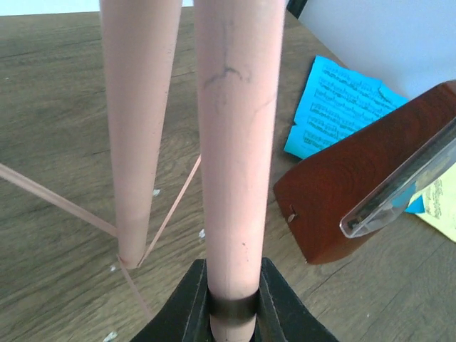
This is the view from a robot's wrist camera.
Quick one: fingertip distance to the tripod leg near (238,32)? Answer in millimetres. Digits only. 77
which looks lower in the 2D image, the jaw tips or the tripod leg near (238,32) the jaw tips
